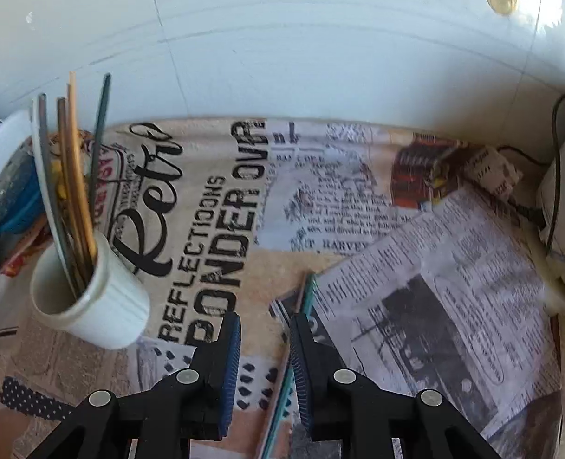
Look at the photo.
[request] Can you see a teal chopstick?
[reply] Yes.
[request] Any idea how far the surface at column 230, row 241 is from the surface at column 102, row 318?
[reply] 15.2 centimetres.
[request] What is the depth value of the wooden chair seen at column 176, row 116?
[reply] No wooden chair in view.
